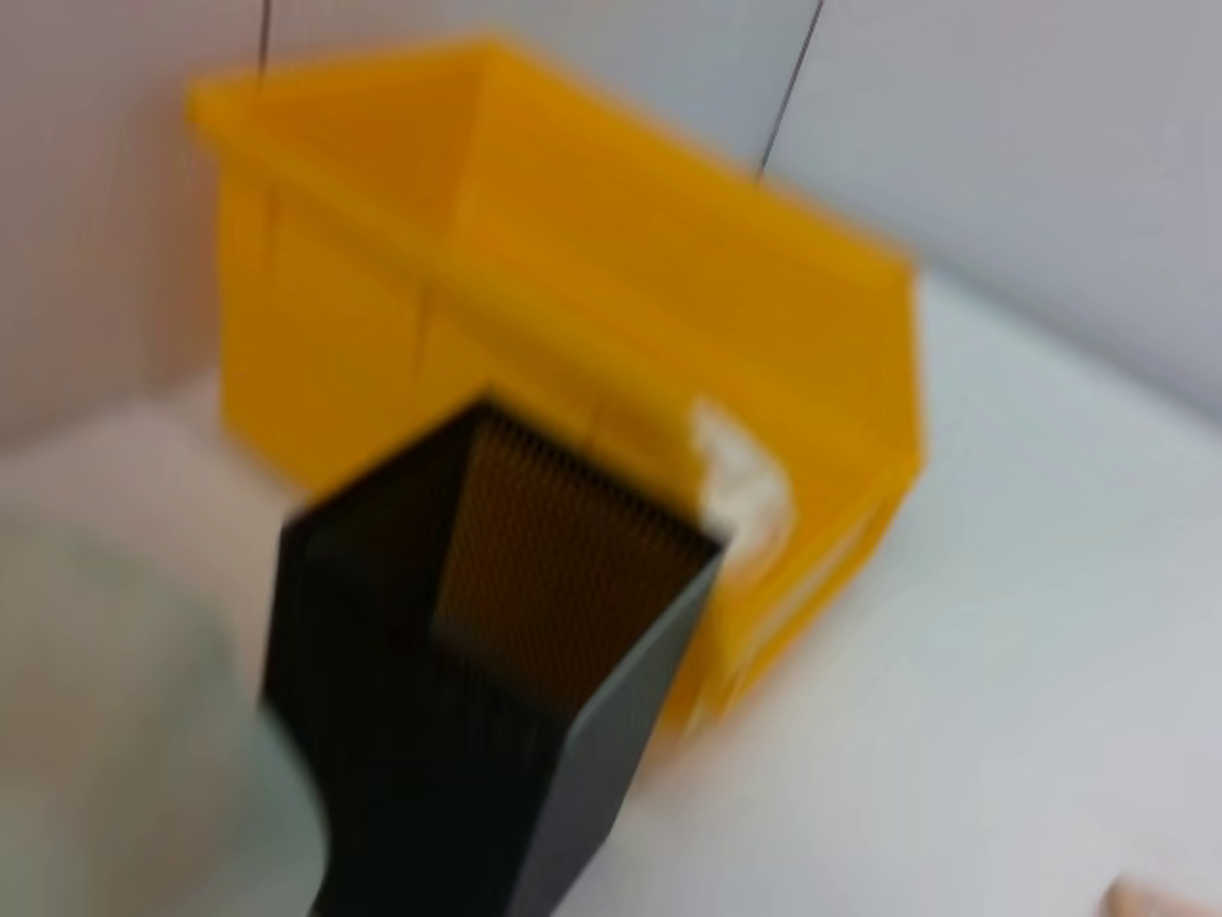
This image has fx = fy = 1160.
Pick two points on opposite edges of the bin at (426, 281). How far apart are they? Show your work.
Physical size ≈ 25.0 cm
Edges: (194, 108), (871, 545)
Size in pixels = sqrt((871 - 194)^2 + (545 - 108)^2) = 806 px
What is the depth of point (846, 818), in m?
0.342
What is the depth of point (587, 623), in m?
0.284
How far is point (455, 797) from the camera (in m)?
0.240
